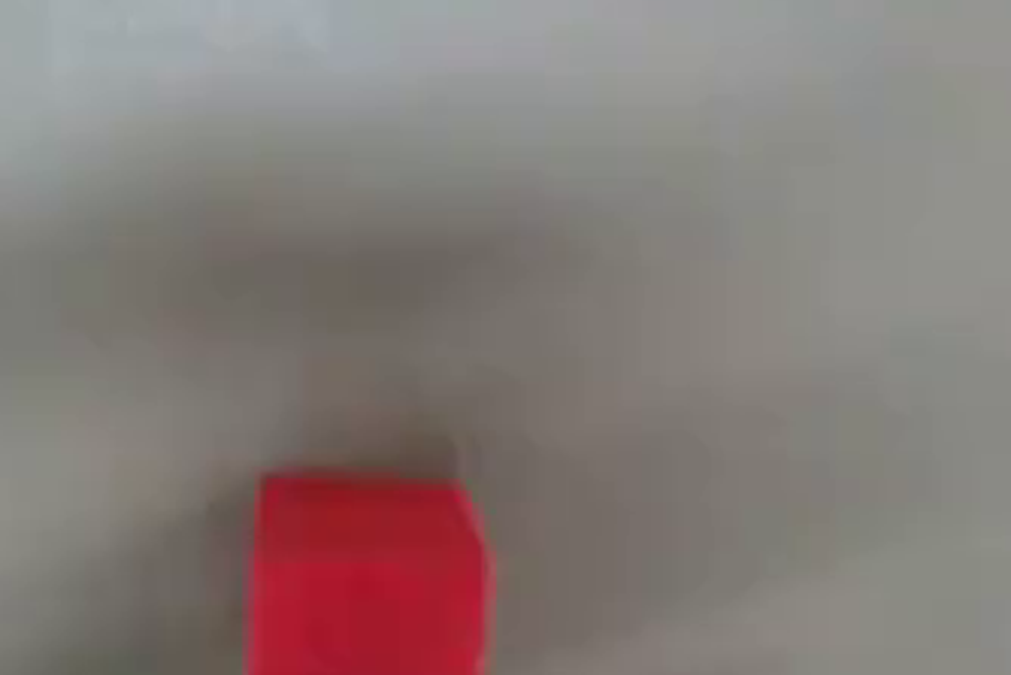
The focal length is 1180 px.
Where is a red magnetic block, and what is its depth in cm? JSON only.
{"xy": [370, 561], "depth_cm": 16.4}
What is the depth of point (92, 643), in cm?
19.8
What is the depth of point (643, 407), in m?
0.20
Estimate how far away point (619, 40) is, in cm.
17.9
